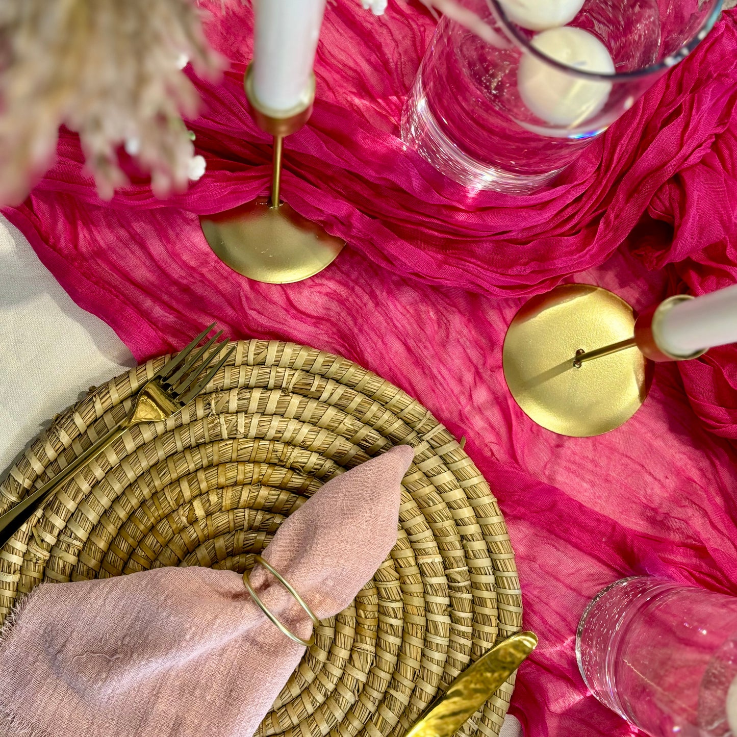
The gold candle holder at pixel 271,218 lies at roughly 62.5 cm from the camera.
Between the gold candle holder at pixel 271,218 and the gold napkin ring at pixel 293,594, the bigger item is the gold candle holder.
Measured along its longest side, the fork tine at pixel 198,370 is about 4.0 cm.
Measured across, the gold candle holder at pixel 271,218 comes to 8.6 cm.
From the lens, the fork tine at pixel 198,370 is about 57.8 cm away.
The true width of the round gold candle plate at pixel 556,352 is 9.3 cm.
